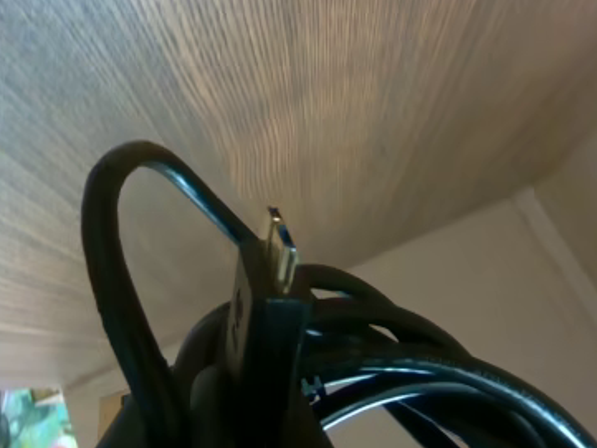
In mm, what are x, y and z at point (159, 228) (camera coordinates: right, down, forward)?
(-99, 4, 372)

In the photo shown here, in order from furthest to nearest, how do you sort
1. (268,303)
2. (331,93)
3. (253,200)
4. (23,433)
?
(23,433) → (253,200) → (331,93) → (268,303)

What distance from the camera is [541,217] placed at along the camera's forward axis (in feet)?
2.732

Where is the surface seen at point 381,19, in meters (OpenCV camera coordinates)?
(0.038, -0.096, 0.256)

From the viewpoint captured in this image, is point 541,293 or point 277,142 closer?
point 277,142

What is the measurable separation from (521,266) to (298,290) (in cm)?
81.6

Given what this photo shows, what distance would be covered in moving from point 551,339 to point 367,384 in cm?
77.3

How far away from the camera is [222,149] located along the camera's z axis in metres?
0.305

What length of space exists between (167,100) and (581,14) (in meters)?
0.268

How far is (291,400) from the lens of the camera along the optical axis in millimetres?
77

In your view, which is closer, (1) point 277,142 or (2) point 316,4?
(2) point 316,4

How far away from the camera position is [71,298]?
1.390ft

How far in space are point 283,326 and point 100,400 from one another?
831 mm

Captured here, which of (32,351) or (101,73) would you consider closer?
(101,73)

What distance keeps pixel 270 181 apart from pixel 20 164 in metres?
0.184

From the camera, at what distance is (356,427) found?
77.8cm

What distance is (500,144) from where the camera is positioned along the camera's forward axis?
1.803ft

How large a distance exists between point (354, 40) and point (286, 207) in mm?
205

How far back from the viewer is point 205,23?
20.3cm

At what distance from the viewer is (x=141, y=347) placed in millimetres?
75

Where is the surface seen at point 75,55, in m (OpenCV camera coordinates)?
(-0.082, -0.062, 0.185)

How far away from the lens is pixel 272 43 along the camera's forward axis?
0.769 feet

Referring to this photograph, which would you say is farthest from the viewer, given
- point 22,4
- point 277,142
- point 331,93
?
point 277,142
